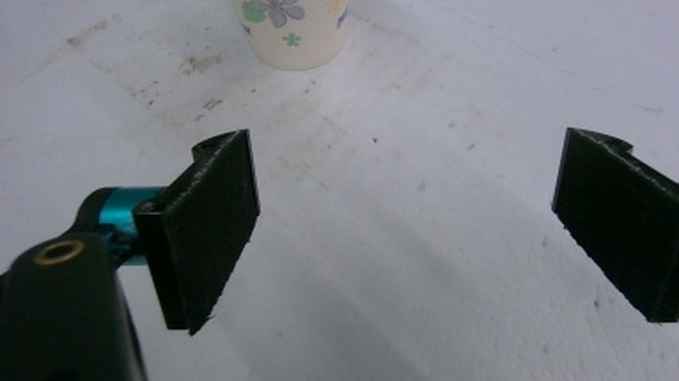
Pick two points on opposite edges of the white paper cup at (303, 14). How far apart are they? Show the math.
Physical size ≈ 5.0 cm
Edge pixels: (238, 14), (346, 14)
Apparent size = 346 − 238 = 108 px
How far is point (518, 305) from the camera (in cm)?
14.0
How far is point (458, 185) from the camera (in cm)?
16.6
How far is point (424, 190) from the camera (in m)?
0.164
